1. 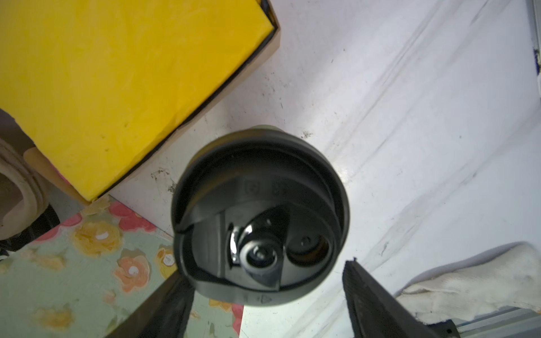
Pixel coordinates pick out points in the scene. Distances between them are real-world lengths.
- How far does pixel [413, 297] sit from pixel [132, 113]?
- 36.9 cm
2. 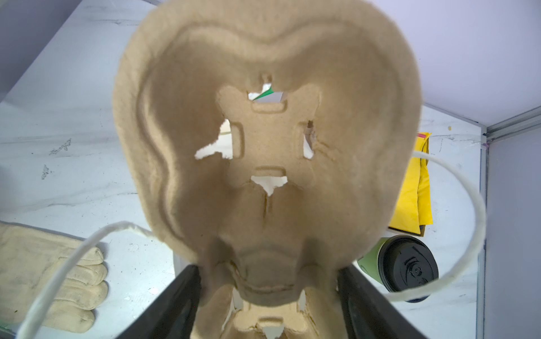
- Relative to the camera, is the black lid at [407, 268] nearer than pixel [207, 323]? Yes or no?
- no
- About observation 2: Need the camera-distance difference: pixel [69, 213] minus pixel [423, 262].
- 8.9 cm
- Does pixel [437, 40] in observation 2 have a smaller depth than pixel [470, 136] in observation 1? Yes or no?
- no
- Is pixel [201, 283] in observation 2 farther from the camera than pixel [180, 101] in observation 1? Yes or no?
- no
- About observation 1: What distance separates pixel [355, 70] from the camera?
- 16.8 cm
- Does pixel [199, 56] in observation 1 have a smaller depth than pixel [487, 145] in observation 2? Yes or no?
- yes
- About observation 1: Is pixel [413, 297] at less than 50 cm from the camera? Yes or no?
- yes
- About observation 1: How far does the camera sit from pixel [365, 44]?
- 16.1 cm
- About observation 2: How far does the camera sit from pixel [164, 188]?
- 7.6 cm
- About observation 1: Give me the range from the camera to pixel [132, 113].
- 14.6 cm
